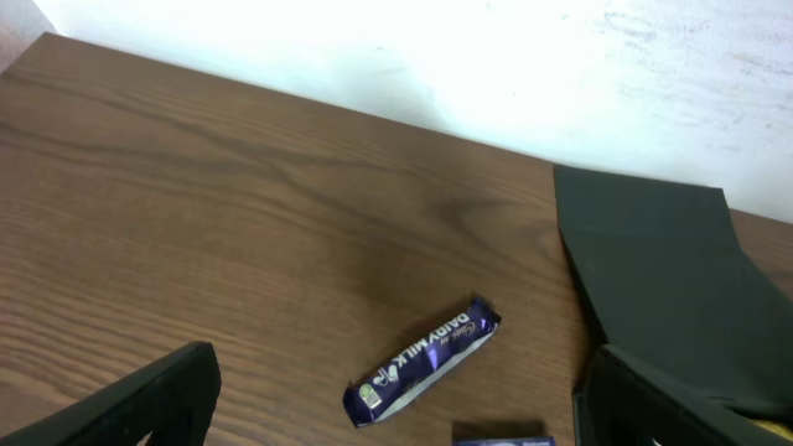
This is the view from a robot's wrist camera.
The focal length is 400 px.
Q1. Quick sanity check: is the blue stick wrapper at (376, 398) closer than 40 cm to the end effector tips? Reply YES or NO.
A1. YES

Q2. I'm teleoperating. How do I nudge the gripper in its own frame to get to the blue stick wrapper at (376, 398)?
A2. left by 1.8 cm / down by 18.1 cm / forward by 14.4 cm

